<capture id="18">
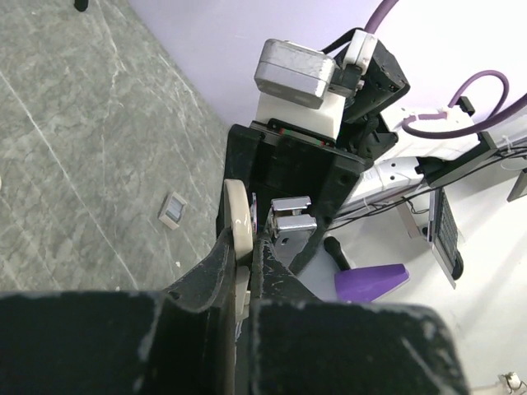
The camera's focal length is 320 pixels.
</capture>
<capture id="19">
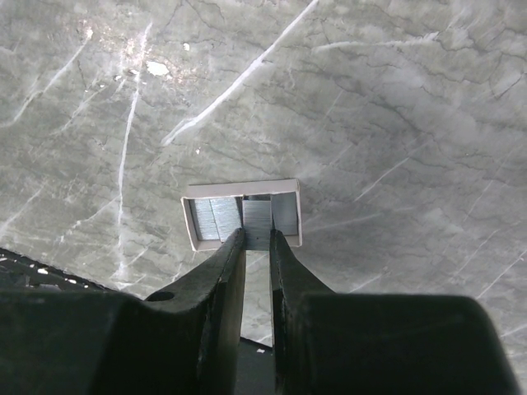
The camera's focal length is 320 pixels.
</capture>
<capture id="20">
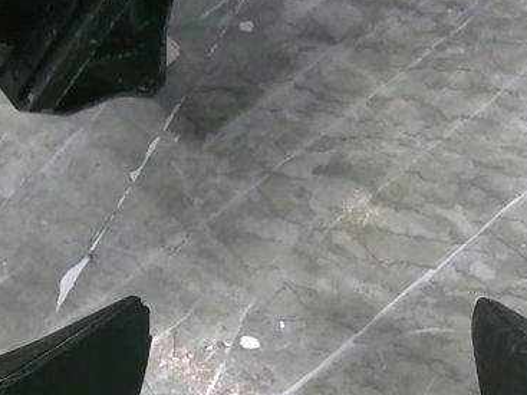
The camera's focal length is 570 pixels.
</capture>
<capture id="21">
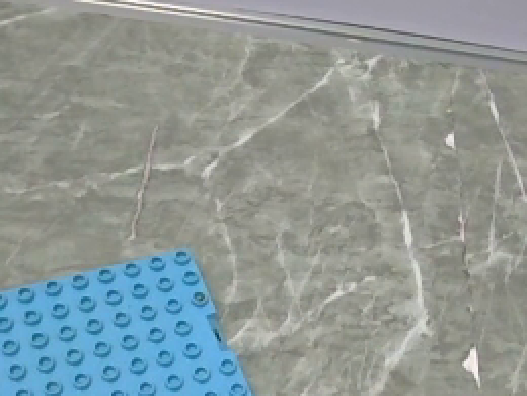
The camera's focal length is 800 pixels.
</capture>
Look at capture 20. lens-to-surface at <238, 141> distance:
25.5cm
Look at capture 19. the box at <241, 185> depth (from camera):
15.5cm
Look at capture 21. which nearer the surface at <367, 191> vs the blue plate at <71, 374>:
The blue plate at <71, 374>
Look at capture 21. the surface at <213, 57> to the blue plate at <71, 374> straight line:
30.9cm
